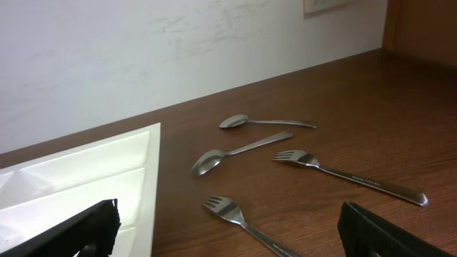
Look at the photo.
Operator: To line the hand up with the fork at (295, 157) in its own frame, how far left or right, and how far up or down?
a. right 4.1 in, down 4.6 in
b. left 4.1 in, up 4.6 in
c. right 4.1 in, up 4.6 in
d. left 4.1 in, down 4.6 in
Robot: a.
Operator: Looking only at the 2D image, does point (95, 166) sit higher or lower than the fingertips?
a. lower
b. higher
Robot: b.
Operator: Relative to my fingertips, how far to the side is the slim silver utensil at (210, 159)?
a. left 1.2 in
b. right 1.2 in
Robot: a.
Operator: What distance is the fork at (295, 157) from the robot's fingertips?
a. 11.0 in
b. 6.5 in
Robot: a.
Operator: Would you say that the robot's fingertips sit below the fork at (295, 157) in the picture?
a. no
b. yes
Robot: b.
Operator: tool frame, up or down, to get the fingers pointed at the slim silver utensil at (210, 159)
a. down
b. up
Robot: a.
